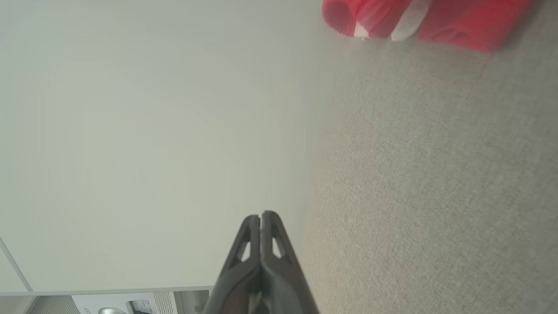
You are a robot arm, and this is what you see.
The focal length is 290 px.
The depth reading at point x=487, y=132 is 145 millimeters.
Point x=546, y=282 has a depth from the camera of 119 millimeters.
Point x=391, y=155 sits 228 millimeters from the camera.
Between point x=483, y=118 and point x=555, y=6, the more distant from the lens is point x=483, y=118.
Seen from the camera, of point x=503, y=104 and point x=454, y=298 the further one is point x=454, y=298.
